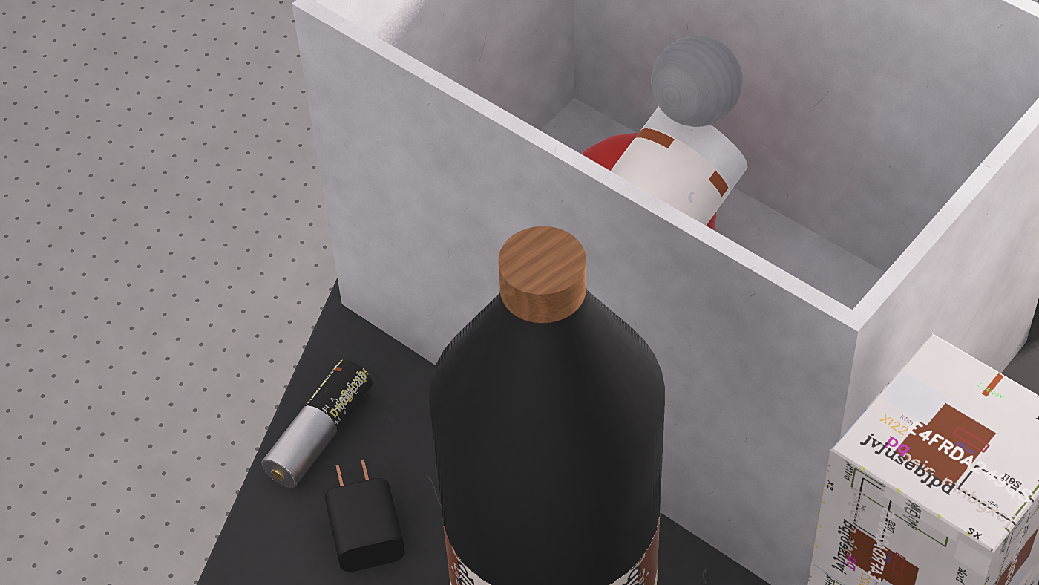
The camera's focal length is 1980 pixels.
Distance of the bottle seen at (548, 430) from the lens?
70.1 cm

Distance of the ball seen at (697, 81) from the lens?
91.2 cm

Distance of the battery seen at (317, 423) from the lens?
99.0 cm

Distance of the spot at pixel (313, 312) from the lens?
211.0 cm

